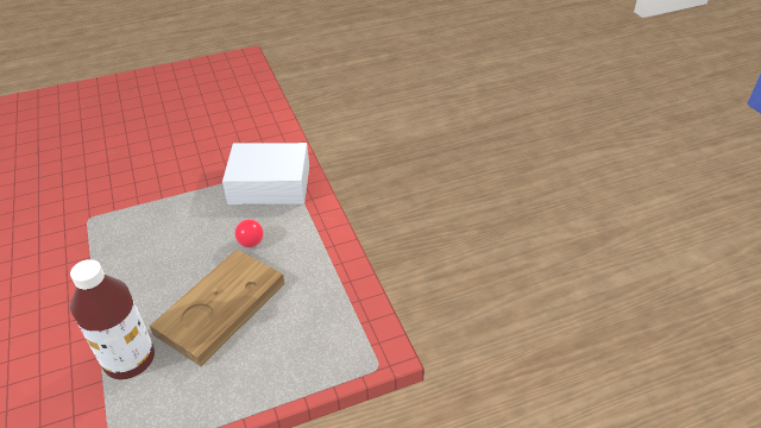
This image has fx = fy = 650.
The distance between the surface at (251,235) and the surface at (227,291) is 9.2 cm.
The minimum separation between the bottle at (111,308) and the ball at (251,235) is 17.4 cm.
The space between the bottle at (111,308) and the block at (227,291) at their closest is 0.8 cm.
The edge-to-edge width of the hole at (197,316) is 4.0 cm.
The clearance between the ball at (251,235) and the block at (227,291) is 1.2 cm.
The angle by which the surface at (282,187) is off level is 89 degrees.
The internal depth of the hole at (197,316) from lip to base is 0.4 cm.
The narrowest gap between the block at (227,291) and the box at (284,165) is 11.1 cm.
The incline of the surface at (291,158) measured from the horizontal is 0 degrees.
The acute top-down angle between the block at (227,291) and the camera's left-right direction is 56 degrees.
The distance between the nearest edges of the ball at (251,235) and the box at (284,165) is 6.1 cm.
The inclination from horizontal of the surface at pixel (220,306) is 1 degree.
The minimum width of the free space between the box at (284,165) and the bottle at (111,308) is 25.0 cm.
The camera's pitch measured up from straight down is 46 degrees.
